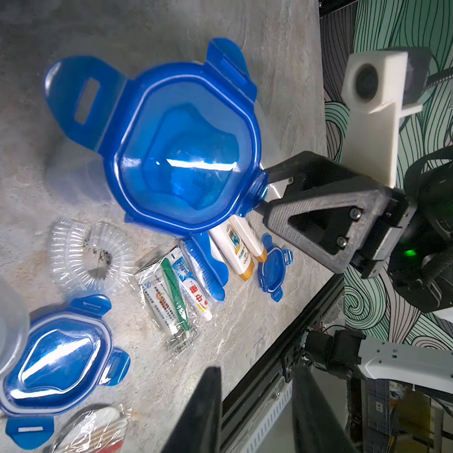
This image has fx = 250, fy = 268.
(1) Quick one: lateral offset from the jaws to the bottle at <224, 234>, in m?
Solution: For the bottle at <224, 234>: 0.044 m to the left.
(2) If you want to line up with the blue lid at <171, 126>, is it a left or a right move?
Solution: It's left for the blue lid at <171, 126>.
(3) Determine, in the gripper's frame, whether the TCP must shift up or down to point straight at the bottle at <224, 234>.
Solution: In the end effector's frame, pointing straight at the bottle at <224, 234> requires the gripper to move down.
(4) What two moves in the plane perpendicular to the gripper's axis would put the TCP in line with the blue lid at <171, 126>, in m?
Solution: To center the blue lid at <171, 126> on the tool axis, the gripper moves 0.042 m to the left and 0.074 m up.
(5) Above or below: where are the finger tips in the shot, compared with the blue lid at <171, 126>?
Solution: In the shot, the finger tips are below the blue lid at <171, 126>.
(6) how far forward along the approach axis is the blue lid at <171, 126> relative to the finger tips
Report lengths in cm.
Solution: It's 7.4 cm.
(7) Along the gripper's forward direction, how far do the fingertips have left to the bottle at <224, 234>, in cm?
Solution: Around 25.9 cm forward.
